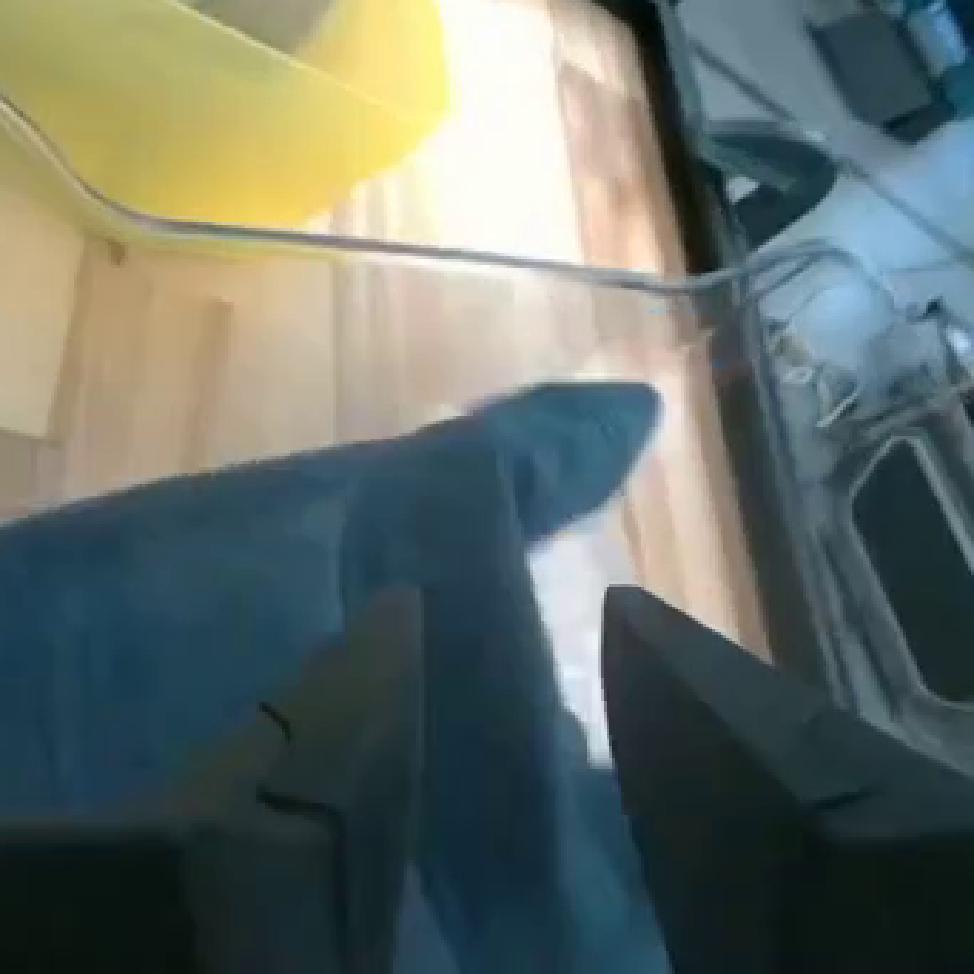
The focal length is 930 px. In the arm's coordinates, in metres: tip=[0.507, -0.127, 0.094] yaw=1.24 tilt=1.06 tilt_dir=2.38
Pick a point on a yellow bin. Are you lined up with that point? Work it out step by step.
Yellow bin: at (215, 129)
Going straight down, the gripper lands at: (166, 787)
Gap right in the image ≈ -0.029 m (measured in the arm's xy plane; from this camera angle, the point appears right of the landing spot)
Gap up in the image ≈ 0.131 m
Image right, in the arm's axes = (cos(yaw), sin(yaw)) = (cos(1.24), sin(1.24)) = (0.325, 0.946)
Image up, in the arm's axes = (-sin(yaw), cos(yaw)) = (-0.946, 0.325)
Move = gap right × image right + gap up × image up = -0.029 × (0.325, 0.946) + 0.131 × (-0.946, 0.325) = (-0.133, 0.015) m
Target = tip + move = (0.507, -0.127) + (-0.133, 0.015) = (0.374, -0.112) m
Distance to move = √((-0.133)² + 0.015²) = 0.134 m
Lined up (within 0.02 m)? 0.134 ≥ 0.02, so no
